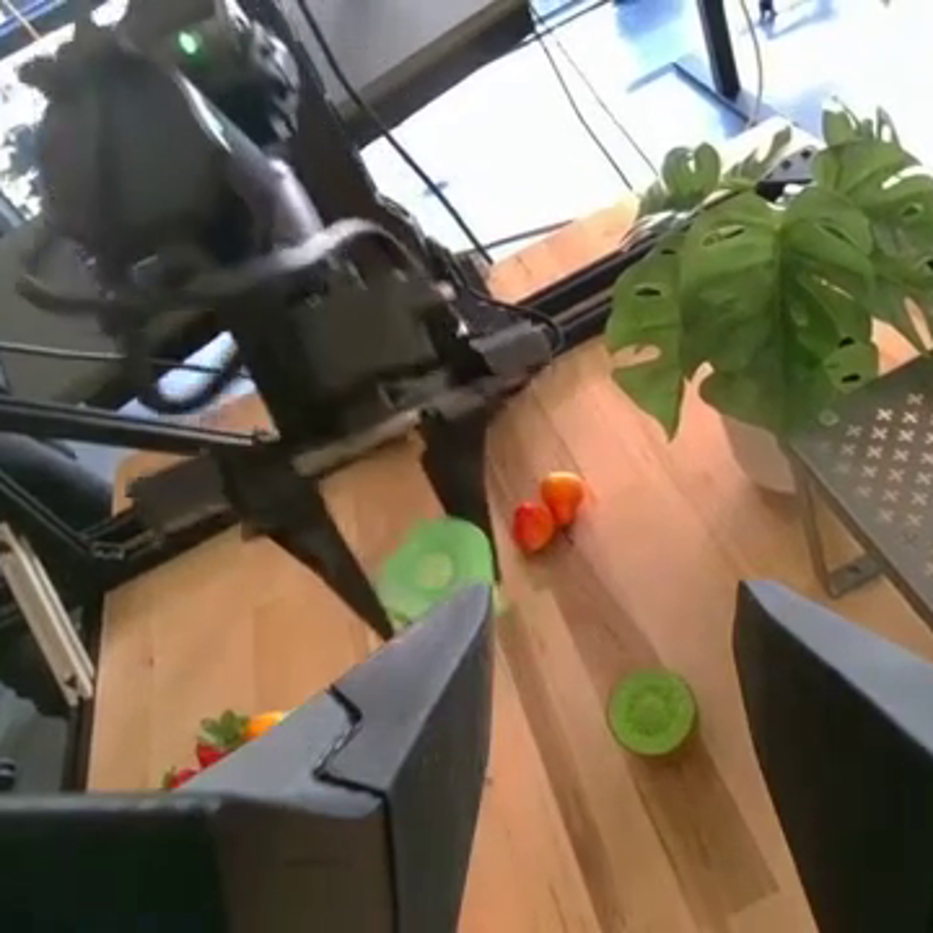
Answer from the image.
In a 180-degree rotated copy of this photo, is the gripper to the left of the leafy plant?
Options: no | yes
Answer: no
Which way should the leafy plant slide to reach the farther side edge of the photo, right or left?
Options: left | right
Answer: left
